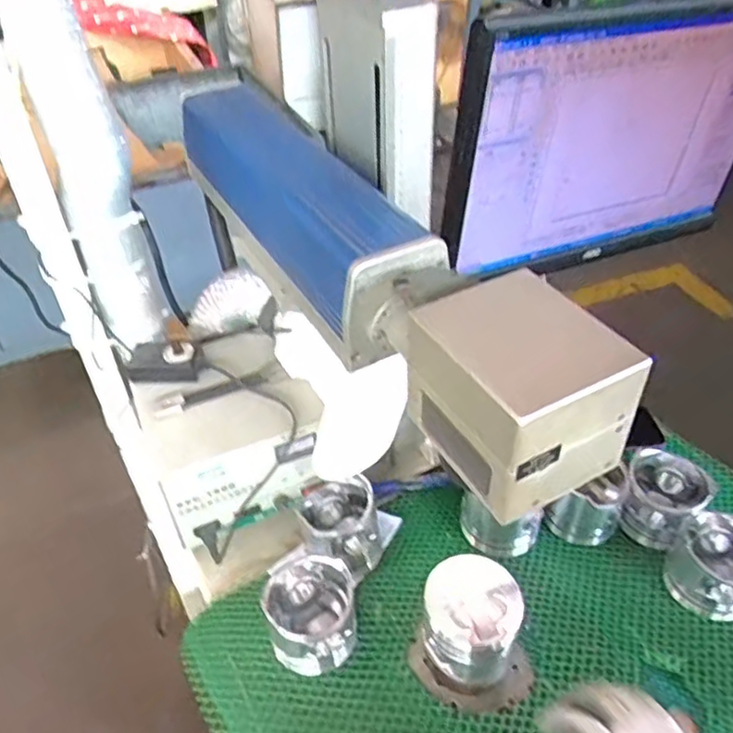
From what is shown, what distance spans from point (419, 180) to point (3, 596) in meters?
1.434

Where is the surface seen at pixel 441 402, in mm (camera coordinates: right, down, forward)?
(48, 23, 421)

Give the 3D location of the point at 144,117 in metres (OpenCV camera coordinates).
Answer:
(-0.773, -0.870, 2.256)

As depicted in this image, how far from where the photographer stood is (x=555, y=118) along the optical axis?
2.190 ft

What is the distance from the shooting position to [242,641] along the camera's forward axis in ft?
2.294

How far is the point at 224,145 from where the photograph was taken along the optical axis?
0.687 meters

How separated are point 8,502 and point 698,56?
5.566ft

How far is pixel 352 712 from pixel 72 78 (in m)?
0.698

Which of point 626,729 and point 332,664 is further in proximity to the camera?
point 332,664

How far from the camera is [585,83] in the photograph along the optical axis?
653 mm

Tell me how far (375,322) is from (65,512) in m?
1.360

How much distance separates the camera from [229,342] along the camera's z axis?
0.873 m

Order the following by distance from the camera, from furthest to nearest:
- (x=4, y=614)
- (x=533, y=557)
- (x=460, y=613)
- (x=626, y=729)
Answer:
(x=4, y=614)
(x=533, y=557)
(x=460, y=613)
(x=626, y=729)

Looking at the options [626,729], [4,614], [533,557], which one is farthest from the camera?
[4,614]

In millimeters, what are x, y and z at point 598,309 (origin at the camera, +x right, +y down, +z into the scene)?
(953, -235, 2698)

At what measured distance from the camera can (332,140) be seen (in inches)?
26.58

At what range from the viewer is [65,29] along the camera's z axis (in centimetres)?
63.8

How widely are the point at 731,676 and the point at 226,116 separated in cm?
77.1

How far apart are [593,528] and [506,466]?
45.8cm

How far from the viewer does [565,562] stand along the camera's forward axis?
29.85 inches

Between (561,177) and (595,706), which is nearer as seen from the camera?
(595,706)

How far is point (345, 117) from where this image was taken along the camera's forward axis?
0.637 m

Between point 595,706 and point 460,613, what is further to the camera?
point 460,613
